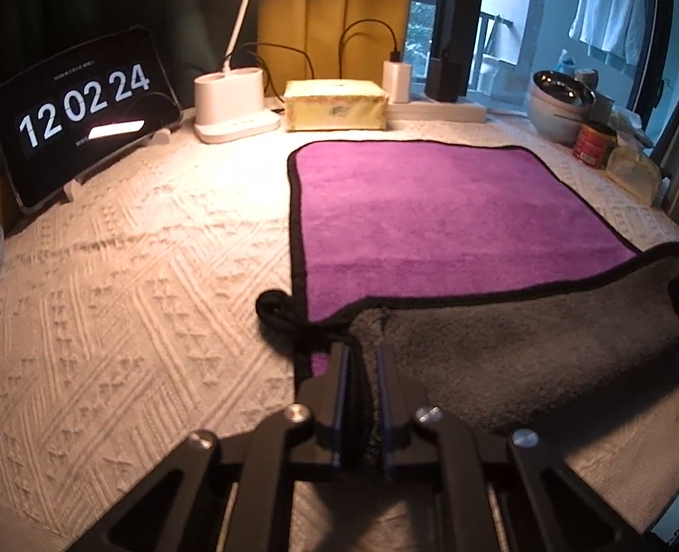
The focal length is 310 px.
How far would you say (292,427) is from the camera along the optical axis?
2.75 inches

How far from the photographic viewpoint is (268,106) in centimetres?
40.6

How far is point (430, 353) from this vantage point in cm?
13.0

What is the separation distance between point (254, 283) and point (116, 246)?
0.412 feet

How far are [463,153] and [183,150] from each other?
0.320m

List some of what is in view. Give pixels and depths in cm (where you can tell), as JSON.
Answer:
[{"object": "yellow tissue box", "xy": [334, 104], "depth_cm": 32.3}, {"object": "tablet clock", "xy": [82, 106]}, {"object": "towel", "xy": [438, 213], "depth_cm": 22.0}]

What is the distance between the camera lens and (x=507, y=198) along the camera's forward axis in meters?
0.243

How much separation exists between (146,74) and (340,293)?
1.353 ft

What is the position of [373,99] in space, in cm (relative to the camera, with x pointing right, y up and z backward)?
(3.7, 20.7, -32.4)

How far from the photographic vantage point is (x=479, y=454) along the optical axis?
5.8cm

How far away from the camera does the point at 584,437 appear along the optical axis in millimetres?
99

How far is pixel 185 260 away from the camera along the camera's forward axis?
0.184 m

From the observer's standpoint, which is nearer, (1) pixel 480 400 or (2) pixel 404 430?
(2) pixel 404 430

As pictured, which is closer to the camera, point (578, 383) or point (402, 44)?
point (578, 383)

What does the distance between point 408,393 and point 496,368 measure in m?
0.060

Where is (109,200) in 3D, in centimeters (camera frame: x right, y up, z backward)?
(-22.6, 7.4, -23.8)

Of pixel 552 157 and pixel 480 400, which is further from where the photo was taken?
pixel 552 157

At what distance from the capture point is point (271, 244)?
0.197m
